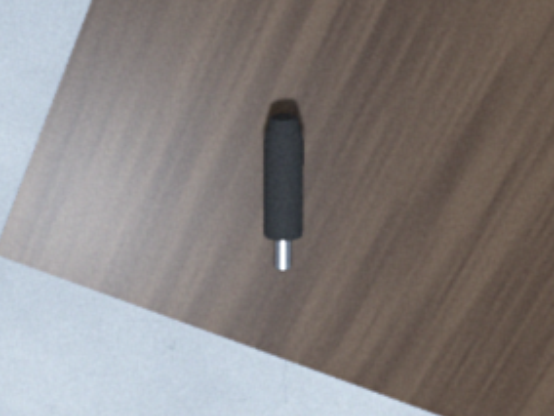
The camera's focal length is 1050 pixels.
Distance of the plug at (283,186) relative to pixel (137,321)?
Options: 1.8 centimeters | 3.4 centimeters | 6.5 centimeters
6.5 centimeters

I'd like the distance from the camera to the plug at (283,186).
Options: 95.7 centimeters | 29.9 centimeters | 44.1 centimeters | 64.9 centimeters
29.9 centimeters

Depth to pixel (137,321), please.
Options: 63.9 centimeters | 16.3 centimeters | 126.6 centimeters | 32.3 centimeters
32.3 centimeters

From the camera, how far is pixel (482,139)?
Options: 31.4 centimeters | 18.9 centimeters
31.4 centimeters

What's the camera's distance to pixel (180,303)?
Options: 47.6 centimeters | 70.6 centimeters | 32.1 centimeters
32.1 centimeters

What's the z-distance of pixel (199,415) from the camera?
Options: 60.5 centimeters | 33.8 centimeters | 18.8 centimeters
33.8 centimeters

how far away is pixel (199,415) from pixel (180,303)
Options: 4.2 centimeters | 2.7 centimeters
4.2 centimeters

